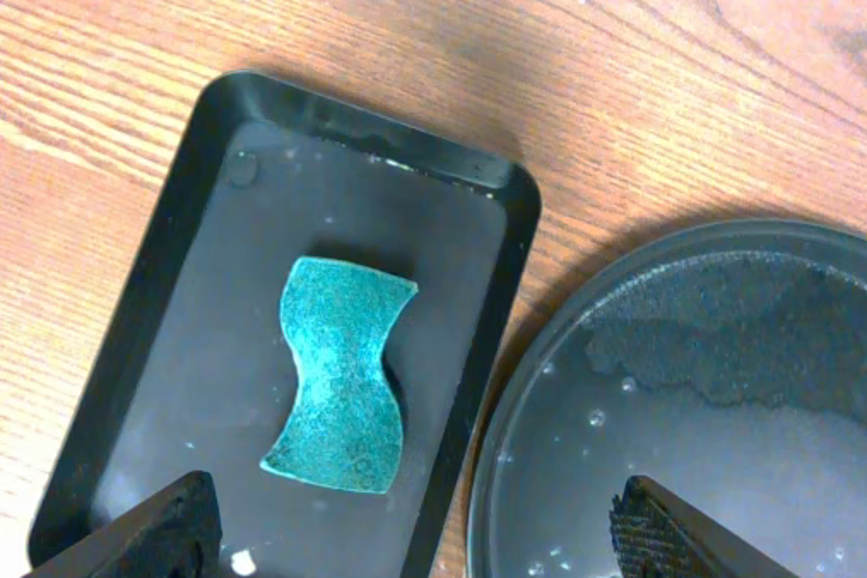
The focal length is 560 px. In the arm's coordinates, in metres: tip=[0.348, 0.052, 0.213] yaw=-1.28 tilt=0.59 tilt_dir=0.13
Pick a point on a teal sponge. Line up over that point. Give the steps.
Teal sponge: pixel (336, 450)
Where the gripper would land: (377, 419)
Error right in the picture ≈ -0.020 m
Error up in the picture ≈ -0.016 m
Picture right, in the arm's axes = (cos(yaw), sin(yaw)) = (cos(-1.28), sin(-1.28)) = (0.287, -0.958)
Picture up, in the arm's axes = (-sin(yaw), cos(yaw)) = (0.958, 0.287)
Move = error right × picture right + error up × picture up = -0.020 × (0.287, -0.958) + (-0.016) × (0.958, 0.287) = (-0.021, 0.015) m
Goal = tip + move = (0.348, 0.052) + (-0.021, 0.015) = (0.327, 0.067) m
Length of the move = √((-0.021)² + 0.015²) = 0.026 m
Lined up already (within 0.02 m)? 0.026 ≥ 0.02, so no
